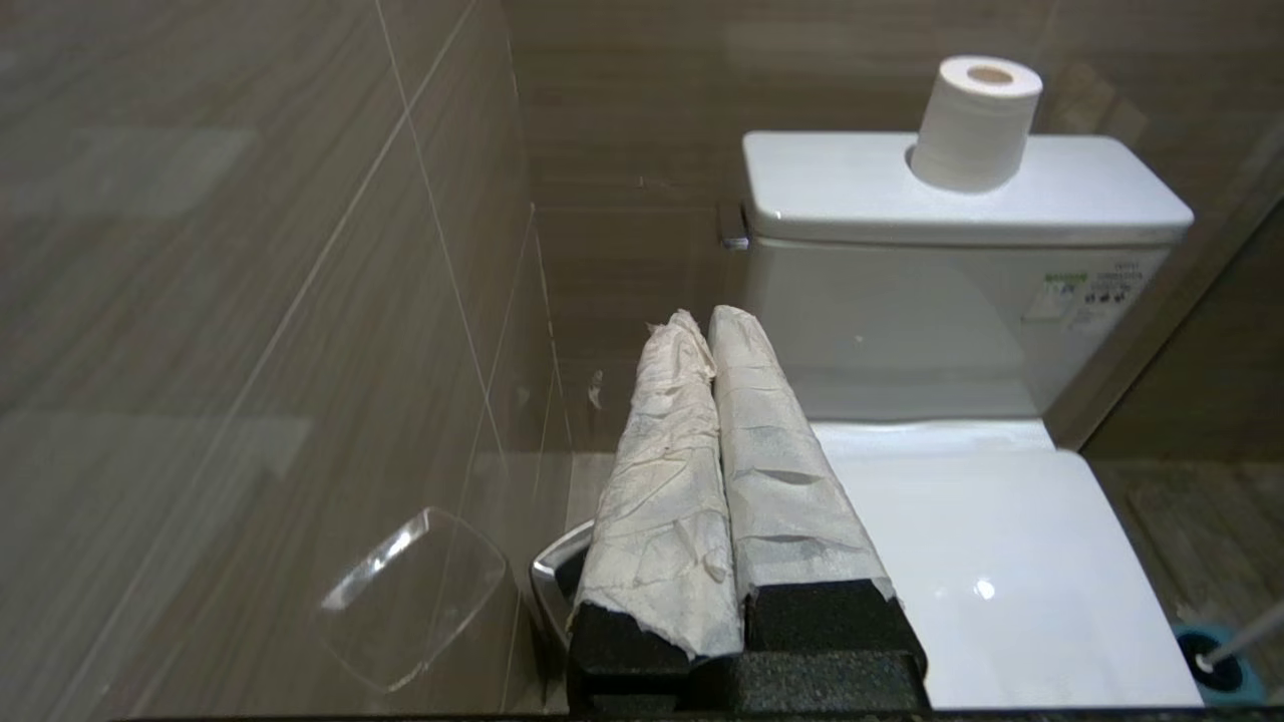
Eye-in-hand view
Query: In image coordinates where y increases downward, which object has the smaller y value: the tank or the toilet paper roll?
Result: the toilet paper roll
Query: If the photo is trimmed a little at a time from the bottom, which of the toilet paper roll or the tank gets cut off first?
Result: the tank
